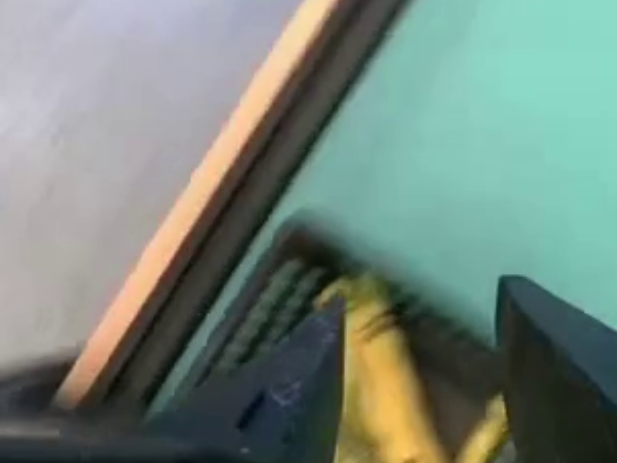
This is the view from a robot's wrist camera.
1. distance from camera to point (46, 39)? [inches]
It's 46.0in away.
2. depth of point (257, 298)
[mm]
220mm.
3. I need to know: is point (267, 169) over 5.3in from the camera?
yes
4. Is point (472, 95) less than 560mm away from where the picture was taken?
yes
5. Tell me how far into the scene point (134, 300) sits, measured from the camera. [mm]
Roughly 265mm from the viewpoint.
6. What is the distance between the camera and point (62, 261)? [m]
1.139m from the camera.
